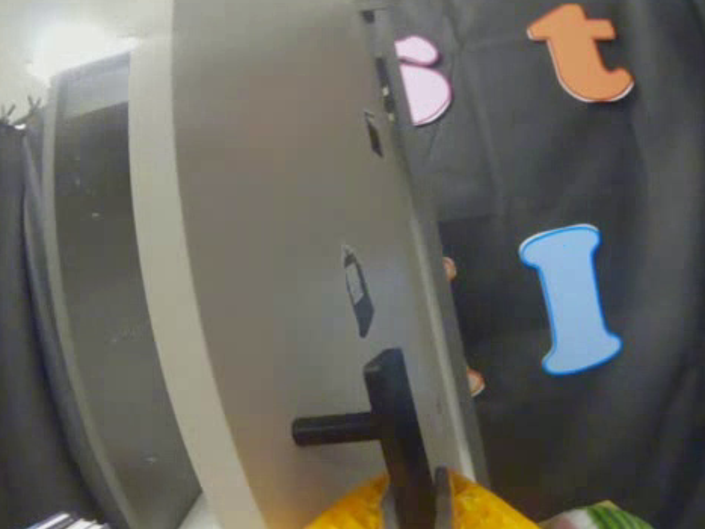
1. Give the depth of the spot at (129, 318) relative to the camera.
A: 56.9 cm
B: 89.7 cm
A
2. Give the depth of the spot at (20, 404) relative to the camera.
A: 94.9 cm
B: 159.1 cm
A
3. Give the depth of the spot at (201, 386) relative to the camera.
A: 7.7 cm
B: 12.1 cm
B
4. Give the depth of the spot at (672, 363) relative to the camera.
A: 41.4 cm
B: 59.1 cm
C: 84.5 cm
C
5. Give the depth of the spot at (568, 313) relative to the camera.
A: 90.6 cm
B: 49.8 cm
A
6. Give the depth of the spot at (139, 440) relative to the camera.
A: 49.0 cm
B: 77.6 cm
A
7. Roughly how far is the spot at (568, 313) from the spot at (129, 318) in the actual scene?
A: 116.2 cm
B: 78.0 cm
B
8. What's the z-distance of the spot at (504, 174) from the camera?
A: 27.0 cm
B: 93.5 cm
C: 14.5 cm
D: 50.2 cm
B
